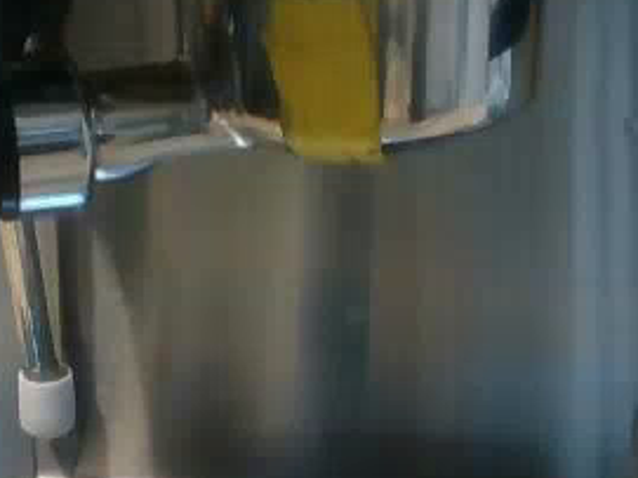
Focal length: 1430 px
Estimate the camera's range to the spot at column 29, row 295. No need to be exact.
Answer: Its depth is about 12 in.
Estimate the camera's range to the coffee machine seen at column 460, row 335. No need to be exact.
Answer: Its depth is about 13 in.
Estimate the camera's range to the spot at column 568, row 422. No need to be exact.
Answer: Its depth is about 13 in.
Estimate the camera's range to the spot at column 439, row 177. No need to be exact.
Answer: Its depth is about 12 in.
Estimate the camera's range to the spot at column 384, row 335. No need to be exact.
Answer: Its depth is about 13 in.
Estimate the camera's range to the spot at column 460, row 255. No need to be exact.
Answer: Its depth is about 12 in.
